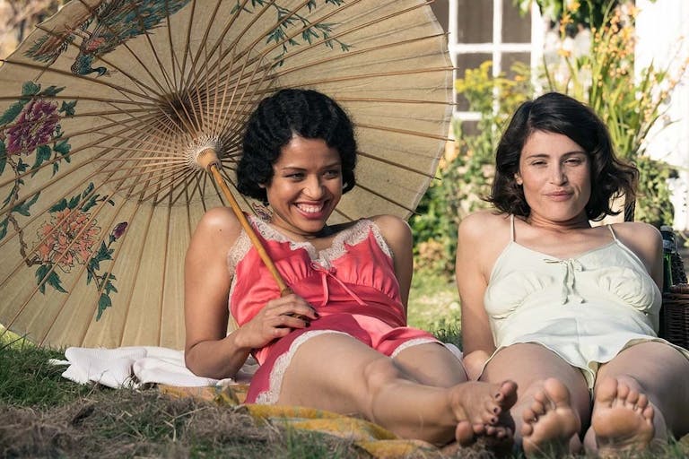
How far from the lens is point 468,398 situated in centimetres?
239

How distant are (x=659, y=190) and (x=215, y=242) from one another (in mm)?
3919

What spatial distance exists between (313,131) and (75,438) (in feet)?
4.18

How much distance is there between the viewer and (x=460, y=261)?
11.8 ft

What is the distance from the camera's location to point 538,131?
3484mm

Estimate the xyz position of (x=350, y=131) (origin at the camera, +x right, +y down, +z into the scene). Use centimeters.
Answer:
(2, -34, 355)

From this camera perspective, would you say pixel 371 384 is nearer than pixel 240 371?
Yes

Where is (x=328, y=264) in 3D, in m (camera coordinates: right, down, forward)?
(-0.05, 0.12, 3.47)

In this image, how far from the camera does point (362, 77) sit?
3777mm

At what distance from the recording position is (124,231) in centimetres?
377

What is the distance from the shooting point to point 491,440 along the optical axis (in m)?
2.41

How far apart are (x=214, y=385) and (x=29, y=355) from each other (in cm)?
110

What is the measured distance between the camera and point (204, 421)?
280cm

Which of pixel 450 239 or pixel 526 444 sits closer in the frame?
pixel 526 444

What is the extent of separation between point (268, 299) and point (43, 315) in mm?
897

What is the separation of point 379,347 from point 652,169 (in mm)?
3969

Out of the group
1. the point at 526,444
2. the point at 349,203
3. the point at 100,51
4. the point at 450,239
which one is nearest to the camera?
the point at 526,444

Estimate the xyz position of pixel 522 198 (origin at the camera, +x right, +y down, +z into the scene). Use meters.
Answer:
(0.63, -0.11, 3.64)

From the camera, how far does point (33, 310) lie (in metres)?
3.68

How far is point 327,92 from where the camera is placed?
12.5 feet

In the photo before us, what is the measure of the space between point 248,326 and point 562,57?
5.06 meters

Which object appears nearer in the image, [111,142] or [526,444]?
[526,444]

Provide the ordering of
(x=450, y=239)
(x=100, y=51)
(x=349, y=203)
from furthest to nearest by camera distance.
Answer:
(x=450, y=239)
(x=349, y=203)
(x=100, y=51)
